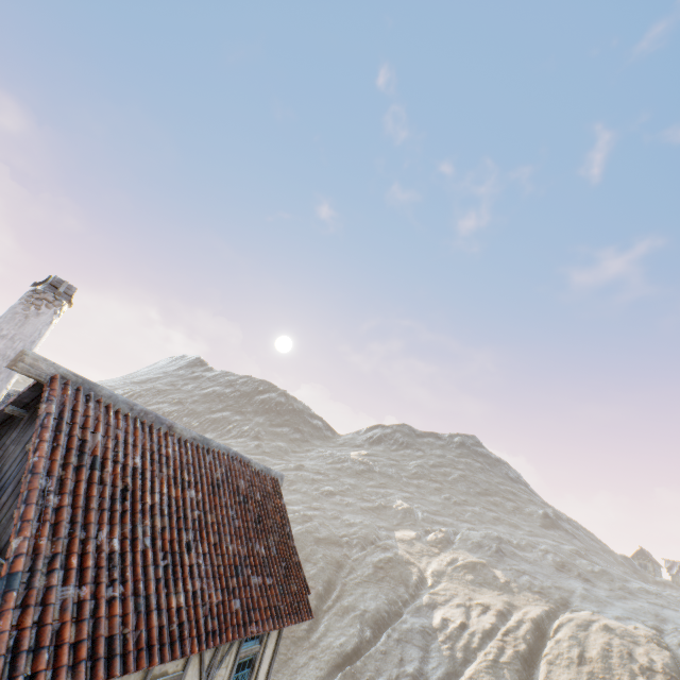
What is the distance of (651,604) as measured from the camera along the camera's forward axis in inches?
1706

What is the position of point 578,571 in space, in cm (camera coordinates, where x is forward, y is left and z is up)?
(4806, -3372, -3267)

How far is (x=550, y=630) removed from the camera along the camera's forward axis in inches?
1246

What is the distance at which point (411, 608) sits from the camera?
3152cm

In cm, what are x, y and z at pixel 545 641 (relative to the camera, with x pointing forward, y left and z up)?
(3042, -1840, -2695)

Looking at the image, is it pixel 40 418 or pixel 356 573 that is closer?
pixel 40 418

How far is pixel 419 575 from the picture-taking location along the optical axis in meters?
38.5

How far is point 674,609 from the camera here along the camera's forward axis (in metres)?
42.9

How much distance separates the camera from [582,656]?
89.0ft

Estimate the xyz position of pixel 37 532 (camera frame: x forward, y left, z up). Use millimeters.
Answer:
(4020, 3574, -2280)

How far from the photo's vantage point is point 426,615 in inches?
1219

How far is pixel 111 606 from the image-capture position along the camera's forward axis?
14.0ft

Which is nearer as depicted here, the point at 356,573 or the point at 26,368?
the point at 26,368

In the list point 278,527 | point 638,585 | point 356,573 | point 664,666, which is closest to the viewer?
point 278,527

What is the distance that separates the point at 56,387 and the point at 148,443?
6.36 ft

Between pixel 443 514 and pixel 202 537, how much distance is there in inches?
2629

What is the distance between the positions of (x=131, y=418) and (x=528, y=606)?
150ft

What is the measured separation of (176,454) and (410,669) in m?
29.0

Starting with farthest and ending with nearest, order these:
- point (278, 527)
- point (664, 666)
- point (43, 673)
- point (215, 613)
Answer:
point (664, 666), point (278, 527), point (215, 613), point (43, 673)

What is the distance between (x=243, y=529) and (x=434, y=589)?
38.4 metres

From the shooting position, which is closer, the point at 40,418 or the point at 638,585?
the point at 40,418

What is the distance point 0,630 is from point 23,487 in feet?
4.99

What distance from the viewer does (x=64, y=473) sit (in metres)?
4.68
